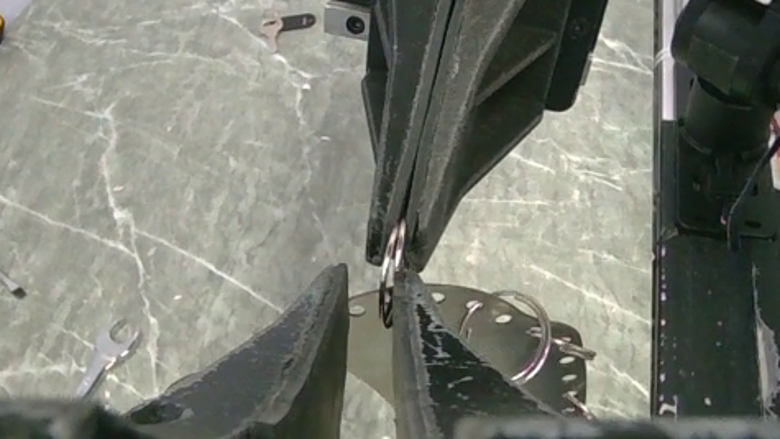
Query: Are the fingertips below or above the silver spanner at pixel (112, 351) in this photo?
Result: above
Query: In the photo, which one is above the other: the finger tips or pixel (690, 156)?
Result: pixel (690, 156)
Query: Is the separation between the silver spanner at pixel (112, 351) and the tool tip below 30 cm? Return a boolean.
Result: false
